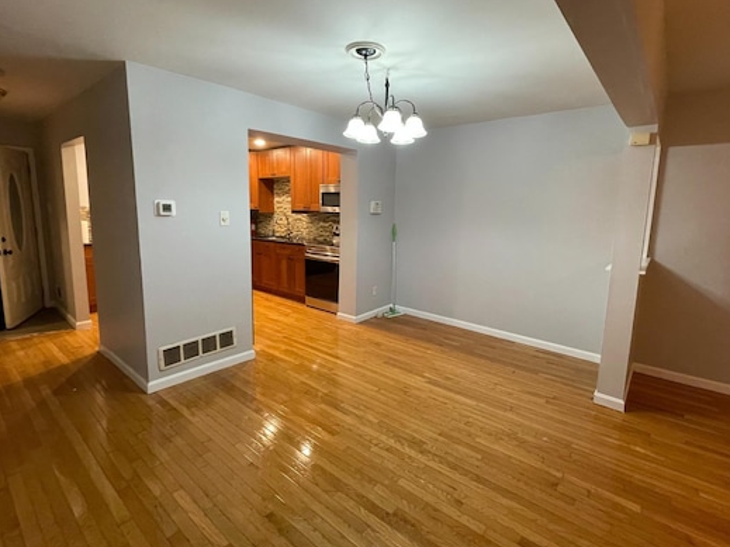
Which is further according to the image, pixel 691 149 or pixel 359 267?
pixel 359 267

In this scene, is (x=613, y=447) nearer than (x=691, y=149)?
Yes

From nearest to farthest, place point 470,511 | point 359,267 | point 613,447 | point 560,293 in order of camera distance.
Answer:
point 470,511
point 613,447
point 560,293
point 359,267

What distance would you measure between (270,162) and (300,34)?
170 inches

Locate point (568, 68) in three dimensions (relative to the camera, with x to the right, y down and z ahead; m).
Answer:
(1.38, -1.39, 2.35)

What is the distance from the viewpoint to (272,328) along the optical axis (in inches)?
173

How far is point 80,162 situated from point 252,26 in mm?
4168

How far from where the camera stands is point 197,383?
10.0ft

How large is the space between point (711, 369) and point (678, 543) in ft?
7.04

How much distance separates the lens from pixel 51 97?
3377mm

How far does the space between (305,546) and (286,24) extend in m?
2.52

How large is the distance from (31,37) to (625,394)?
4565 millimetres

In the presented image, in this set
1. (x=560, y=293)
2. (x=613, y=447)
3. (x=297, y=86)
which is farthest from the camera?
(x=560, y=293)

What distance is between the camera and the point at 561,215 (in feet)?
11.7

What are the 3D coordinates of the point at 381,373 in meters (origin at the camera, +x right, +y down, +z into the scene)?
(0.16, 0.88, 3.24)

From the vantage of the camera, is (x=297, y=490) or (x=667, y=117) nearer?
(x=297, y=490)

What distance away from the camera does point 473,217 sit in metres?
4.18

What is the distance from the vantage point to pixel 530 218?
148 inches

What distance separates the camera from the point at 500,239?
4.01 metres

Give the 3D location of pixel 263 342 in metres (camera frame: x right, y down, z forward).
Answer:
(-1.08, 0.73, 3.95)

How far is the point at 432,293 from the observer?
4.67 m

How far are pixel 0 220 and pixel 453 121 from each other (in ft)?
16.5

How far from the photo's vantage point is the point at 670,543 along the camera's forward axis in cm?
162
